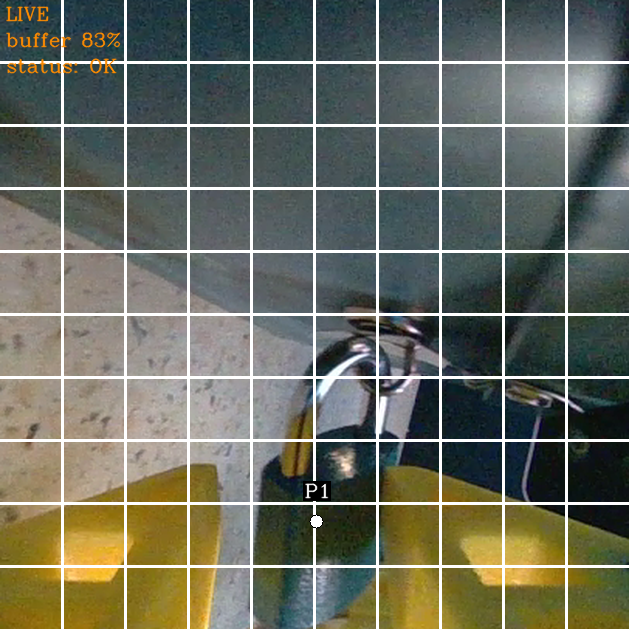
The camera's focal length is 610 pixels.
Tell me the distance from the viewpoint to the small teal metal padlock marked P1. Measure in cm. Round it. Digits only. 9
